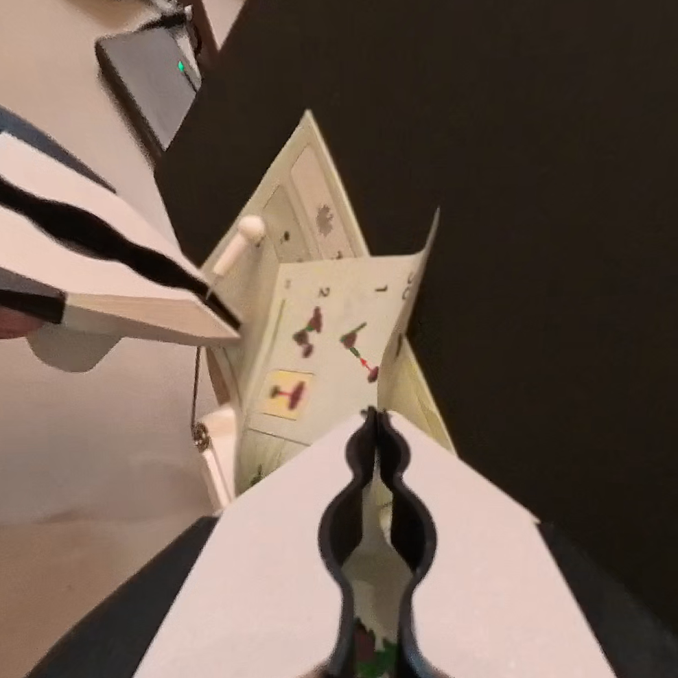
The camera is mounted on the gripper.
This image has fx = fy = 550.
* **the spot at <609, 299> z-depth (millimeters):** 124
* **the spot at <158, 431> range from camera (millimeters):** 382
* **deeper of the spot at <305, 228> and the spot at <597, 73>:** spot at <305, 228>
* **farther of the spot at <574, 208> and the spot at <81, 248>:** spot at <81, 248>
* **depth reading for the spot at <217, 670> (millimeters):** 63
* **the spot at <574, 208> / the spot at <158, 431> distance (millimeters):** 321
